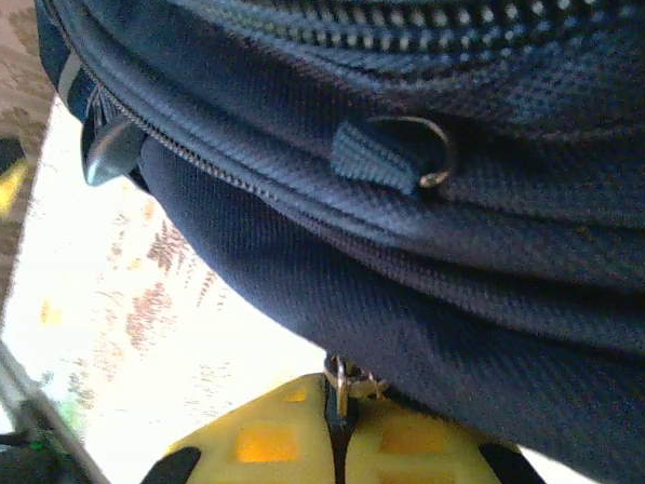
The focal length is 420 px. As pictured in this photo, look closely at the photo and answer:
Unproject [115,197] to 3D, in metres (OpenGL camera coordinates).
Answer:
(-0.180, 0.039, -0.369)

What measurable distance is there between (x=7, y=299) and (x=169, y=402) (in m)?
0.47

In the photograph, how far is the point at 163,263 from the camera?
0.30m

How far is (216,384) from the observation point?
23.9 cm

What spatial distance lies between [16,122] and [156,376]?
0.49 m

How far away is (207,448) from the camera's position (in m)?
0.06

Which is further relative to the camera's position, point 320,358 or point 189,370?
point 189,370

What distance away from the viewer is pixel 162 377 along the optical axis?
276 mm

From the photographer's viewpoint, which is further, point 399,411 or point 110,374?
point 110,374

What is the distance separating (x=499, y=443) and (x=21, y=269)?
612 mm

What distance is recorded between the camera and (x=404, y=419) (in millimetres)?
71

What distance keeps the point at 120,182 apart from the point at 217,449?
353 mm

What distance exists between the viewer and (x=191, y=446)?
2.52 inches

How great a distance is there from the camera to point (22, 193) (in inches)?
23.01

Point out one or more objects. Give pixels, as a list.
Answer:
- ring (401, 157)

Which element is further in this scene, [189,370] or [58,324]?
[58,324]

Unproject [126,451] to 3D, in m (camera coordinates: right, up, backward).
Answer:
(-0.134, -0.144, -0.293)

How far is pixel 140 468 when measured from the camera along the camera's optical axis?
0.28 m
